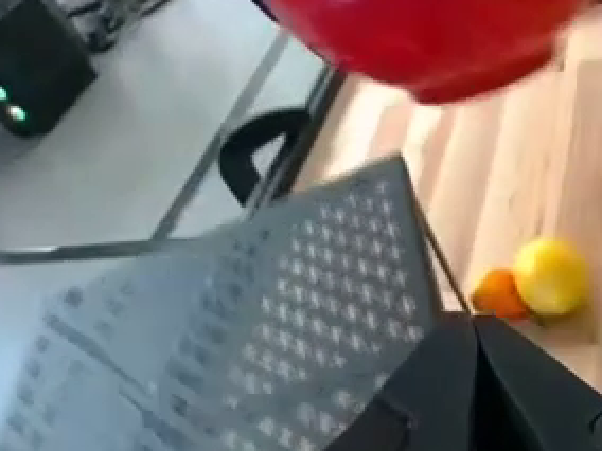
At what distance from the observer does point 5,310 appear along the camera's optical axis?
2.568 meters

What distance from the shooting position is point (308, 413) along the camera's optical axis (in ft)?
0.855

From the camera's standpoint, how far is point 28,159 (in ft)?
11.576

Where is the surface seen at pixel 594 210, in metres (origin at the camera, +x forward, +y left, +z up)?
(0.442, -0.199, 0.010)

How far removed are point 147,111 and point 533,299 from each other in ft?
10.153

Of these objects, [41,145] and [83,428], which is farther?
[41,145]

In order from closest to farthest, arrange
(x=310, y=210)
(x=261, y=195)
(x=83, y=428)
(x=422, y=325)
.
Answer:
(x=422, y=325) → (x=83, y=428) → (x=310, y=210) → (x=261, y=195)

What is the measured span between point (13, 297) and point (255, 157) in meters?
2.200

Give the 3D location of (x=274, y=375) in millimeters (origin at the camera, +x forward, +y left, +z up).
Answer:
(284, 10, -61)

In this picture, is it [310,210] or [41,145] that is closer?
[310,210]

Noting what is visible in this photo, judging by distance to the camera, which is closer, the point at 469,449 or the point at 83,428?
the point at 469,449

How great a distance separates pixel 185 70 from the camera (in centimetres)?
344.0

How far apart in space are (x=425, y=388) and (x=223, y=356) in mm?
237

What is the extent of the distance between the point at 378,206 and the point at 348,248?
2.8 cm

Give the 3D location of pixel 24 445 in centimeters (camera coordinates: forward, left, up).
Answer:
(32.5, 12.1, -9.8)

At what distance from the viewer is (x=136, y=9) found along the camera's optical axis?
169.33 inches

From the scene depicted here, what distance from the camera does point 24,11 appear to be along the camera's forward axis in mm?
3519

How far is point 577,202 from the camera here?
45.4 cm

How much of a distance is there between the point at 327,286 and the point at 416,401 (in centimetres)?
23.2

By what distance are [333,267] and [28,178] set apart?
3291 mm

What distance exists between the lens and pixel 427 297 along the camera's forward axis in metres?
0.273

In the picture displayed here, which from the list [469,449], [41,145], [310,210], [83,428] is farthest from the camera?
[41,145]

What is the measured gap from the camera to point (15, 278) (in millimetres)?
2712
